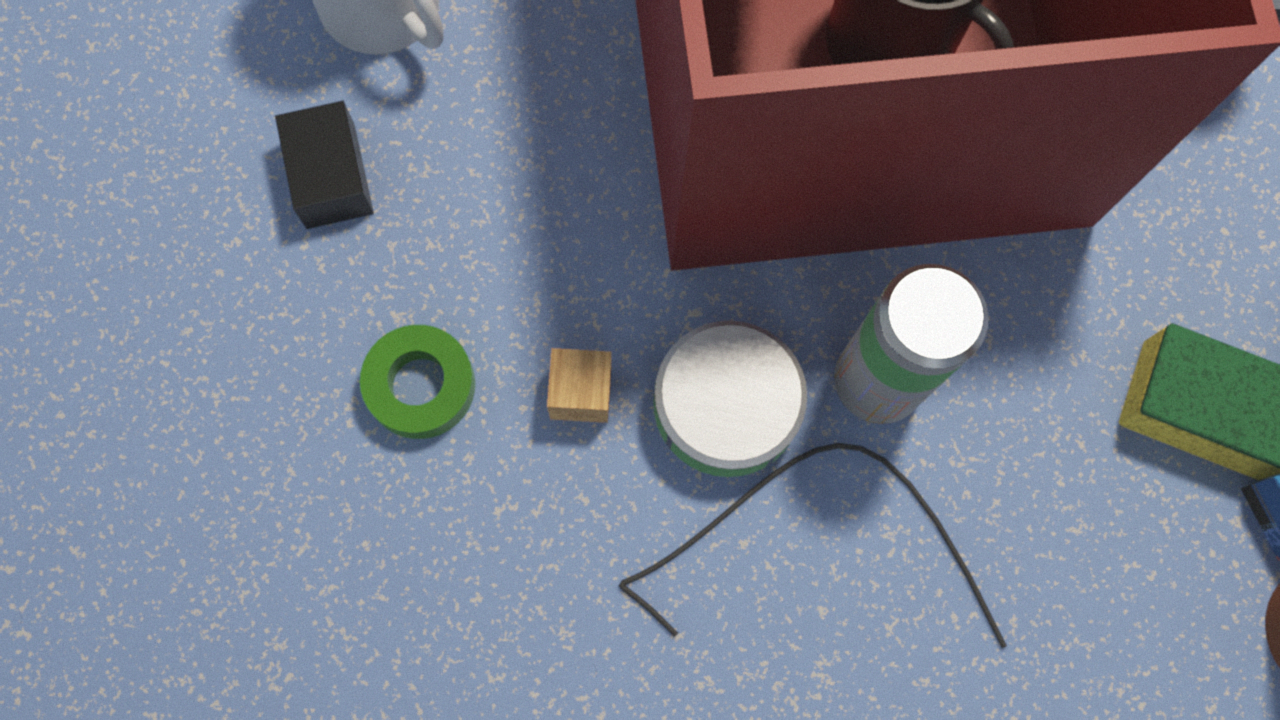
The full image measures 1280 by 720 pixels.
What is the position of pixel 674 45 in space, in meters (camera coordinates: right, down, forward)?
(0.016, -0.148, 0.575)

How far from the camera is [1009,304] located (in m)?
0.732

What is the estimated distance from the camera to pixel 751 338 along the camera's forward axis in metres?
0.687

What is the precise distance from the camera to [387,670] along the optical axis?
26.36 inches

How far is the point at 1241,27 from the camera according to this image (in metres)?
0.536

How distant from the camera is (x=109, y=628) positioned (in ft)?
2.206

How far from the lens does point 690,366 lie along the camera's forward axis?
68.2 centimetres

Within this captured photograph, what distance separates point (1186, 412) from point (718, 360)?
26.1cm

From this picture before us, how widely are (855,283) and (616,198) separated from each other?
153 millimetres

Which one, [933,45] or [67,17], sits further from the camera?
[67,17]

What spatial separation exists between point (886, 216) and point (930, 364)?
0.131m

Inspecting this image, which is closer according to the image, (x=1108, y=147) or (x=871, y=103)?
(x=871, y=103)

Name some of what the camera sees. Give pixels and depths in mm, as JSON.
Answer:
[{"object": "cube", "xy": [579, 385], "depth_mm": 679}, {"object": "can", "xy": [729, 398], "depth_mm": 677}]

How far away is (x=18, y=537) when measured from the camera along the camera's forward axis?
68.4 cm

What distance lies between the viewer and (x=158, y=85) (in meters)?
0.758

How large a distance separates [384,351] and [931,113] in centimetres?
32.9

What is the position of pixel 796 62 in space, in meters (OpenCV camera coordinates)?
(0.098, -0.187, 0.768)

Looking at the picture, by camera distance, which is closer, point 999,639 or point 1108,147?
point 1108,147
